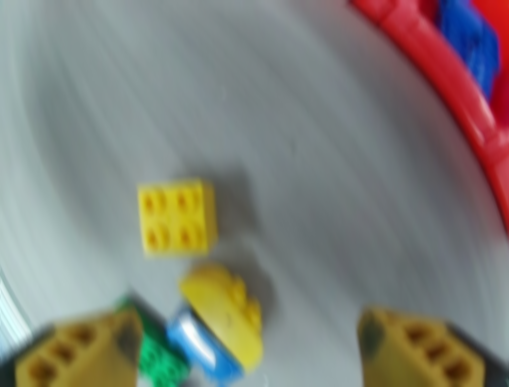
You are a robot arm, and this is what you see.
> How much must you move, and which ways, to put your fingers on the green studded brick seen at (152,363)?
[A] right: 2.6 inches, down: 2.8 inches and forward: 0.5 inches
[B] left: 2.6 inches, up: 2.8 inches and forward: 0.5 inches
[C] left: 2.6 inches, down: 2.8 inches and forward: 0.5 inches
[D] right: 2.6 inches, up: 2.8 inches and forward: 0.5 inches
[C] left: 2.6 inches, down: 2.8 inches and forward: 0.5 inches
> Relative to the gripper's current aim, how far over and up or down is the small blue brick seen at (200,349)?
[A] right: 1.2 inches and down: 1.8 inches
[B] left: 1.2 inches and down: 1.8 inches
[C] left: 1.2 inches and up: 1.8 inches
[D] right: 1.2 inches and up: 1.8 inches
[B] left: 1.2 inches and down: 1.8 inches
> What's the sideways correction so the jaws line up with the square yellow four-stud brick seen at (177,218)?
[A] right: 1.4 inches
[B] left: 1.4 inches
[B] left: 1.4 inches
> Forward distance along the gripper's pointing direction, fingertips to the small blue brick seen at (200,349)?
0.6 inches
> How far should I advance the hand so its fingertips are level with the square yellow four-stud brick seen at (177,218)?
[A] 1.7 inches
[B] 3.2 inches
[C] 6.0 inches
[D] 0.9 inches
[A] 1.7 inches
